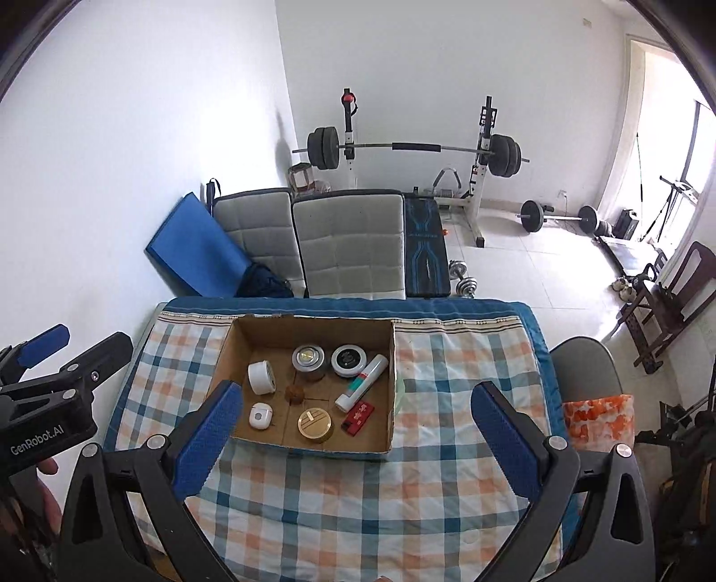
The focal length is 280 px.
Judging by depth only, is the point at (252, 460) nearer to the viewer than the point at (561, 200)? Answer in JSON.

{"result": true}

Which is closer to the camera if you compare the point at (500, 441) and the point at (237, 182)? Answer in JSON.

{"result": "point at (500, 441)"}

How far is the point at (514, 246) away from the point at (252, 460)? Answer in millimeters. A rough figure will do. Answer in JSON.

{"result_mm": 2152}

Which lies at a shorter distance from the camera: the point at (301, 204) or the point at (289, 261)? Answer in JSON.

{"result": "point at (301, 204)"}

how far away is the point at (561, 200) from the point at (301, 204)
Answer in millimeters. A rough figure will do. Answer in JSON.

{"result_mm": 2505}

